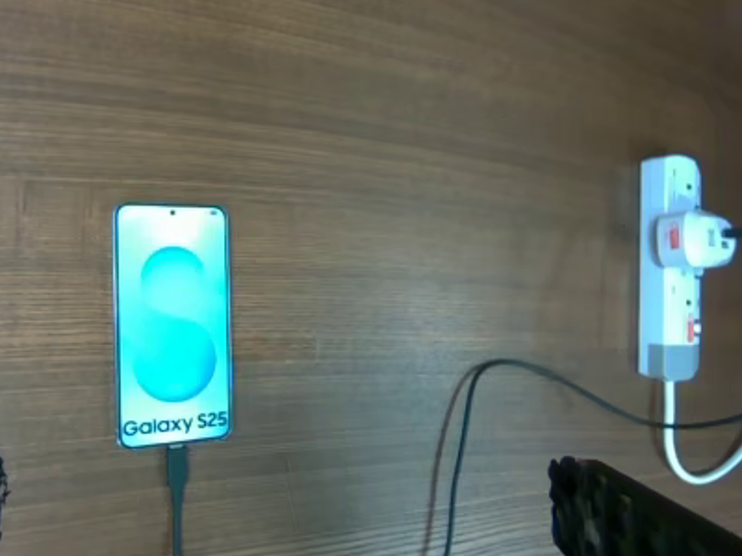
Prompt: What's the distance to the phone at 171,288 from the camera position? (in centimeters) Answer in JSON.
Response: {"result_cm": 36.7}

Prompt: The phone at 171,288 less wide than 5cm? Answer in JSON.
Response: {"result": false}

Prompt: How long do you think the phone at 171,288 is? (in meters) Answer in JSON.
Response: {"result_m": 0.144}

